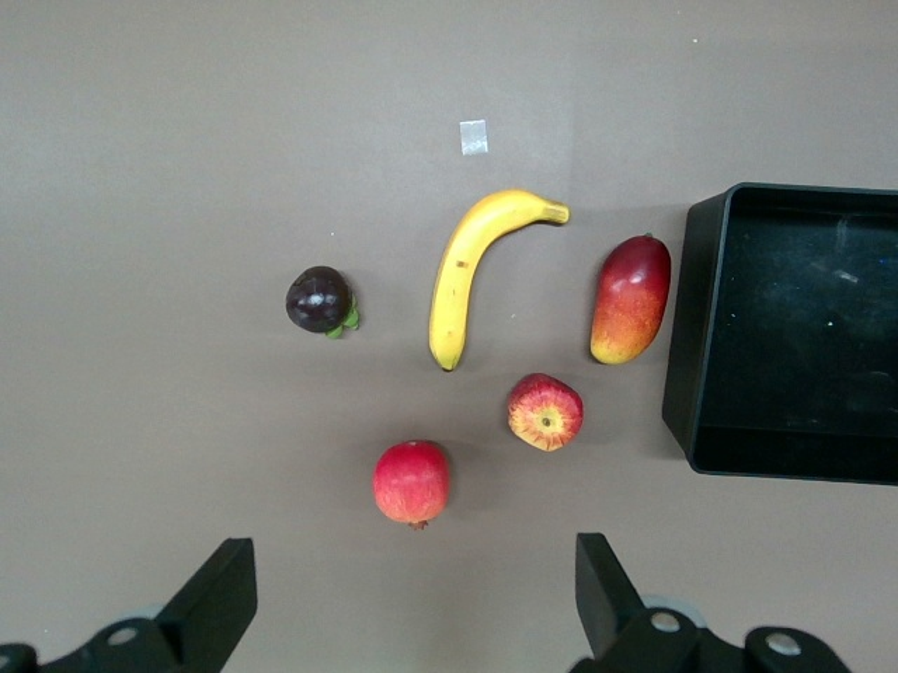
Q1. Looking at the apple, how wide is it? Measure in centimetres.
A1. Just about 7.0 cm.

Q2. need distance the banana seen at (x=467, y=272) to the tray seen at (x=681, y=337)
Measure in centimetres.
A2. The distance is about 20.7 cm.

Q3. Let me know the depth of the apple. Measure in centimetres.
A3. It's about 49.1 cm away.

